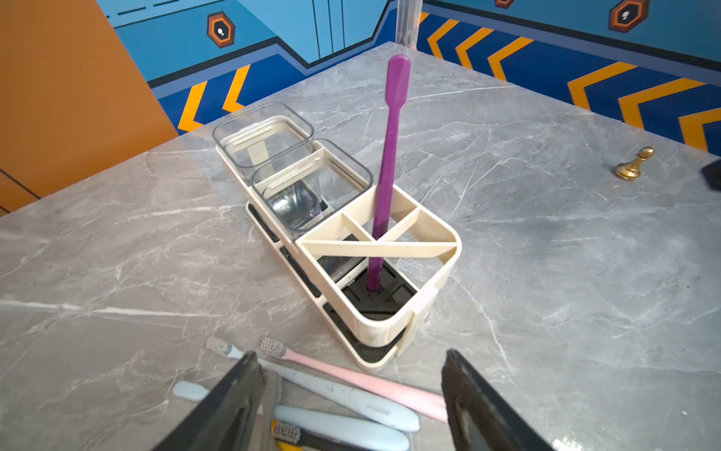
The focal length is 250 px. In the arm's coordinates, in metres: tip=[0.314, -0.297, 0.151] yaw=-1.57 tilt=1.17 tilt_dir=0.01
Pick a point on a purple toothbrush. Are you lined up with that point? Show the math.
Purple toothbrush: at (386, 164)
Going straight down, the gripper lands at: (356, 407)
Gap right in the image ≈ 0.022 m
Gap up in the image ≈ 0.112 m
Image right, in the arm's axes = (cos(yaw), sin(yaw)) = (cos(-1.57), sin(-1.57)) = (0.001, -1.000)
Image up, in the arm's axes = (-sin(yaw), cos(yaw)) = (1.000, 0.001)
Move = gap right * image right + gap up * image up = 0.022 * (0.001, -1.000) + 0.112 * (1.000, 0.001) = (0.112, -0.022) m
Target = tip + move = (0.314, -0.297) + (0.112, -0.022) = (0.426, -0.319) m
Distance to move = sqrt(0.112^2 + (-0.022)^2) = 0.114 m
Lined up (within 0.02 m)? 0.114 >= 0.02, so no
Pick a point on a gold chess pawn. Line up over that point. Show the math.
Gold chess pawn: at (634, 164)
Going straight down, the gripper lands at: (356, 407)
Gap right in the image ≈ 0.358 m
Gap up in the image ≈ 0.236 m
Image right, in the arm's axes = (cos(yaw), sin(yaw)) = (cos(-1.57), sin(-1.57)) = (0.001, -1.000)
Image up, in the arm's axes = (-sin(yaw), cos(yaw)) = (1.000, 0.001)
Move = gap right * image right + gap up * image up = 0.358 * (0.001, -1.000) + 0.236 * (1.000, 0.001) = (0.236, -0.358) m
Target = tip + move = (0.314, -0.297) + (0.236, -0.358) = (0.550, -0.655) m
Distance to move = sqrt(0.236^2 + (-0.358)^2) = 0.429 m
Lined up already (within 0.02 m)? 0.429 >= 0.02, so no
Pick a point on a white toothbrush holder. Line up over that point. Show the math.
White toothbrush holder: at (436, 230)
Going straight down, the gripper lands at: (356, 407)
Gap right in the image ≈ 0.053 m
Gap up in the image ≈ 0.076 m
Image right, in the arm's axes = (cos(yaw), sin(yaw)) = (cos(-1.57), sin(-1.57)) = (0.001, -1.000)
Image up, in the arm's axes = (-sin(yaw), cos(yaw)) = (1.000, 0.001)
Move = gap right * image right + gap up * image up = 0.053 * (0.001, -1.000) + 0.076 * (1.000, 0.001) = (0.076, -0.053) m
Target = tip + move = (0.314, -0.297) + (0.076, -0.053) = (0.390, -0.350) m
Distance to move = sqrt(0.076^2 + (-0.053)^2) = 0.093 m
Lined up already (within 0.02 m)? 0.093 >= 0.02, so no
